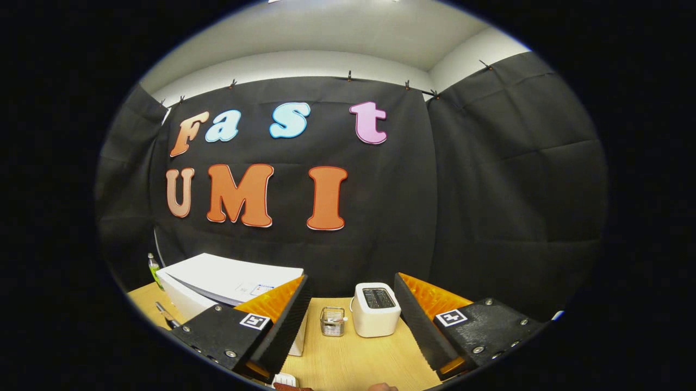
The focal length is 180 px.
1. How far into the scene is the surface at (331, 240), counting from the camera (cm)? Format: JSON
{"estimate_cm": 68.7}
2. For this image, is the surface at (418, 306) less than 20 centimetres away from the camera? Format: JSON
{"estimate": true}
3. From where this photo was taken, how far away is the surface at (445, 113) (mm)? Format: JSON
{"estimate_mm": 782}
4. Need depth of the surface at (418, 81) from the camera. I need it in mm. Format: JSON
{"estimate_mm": 1472}
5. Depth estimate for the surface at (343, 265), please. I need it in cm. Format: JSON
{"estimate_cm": 68.8}
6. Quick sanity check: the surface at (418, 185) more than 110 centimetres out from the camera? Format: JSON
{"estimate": false}
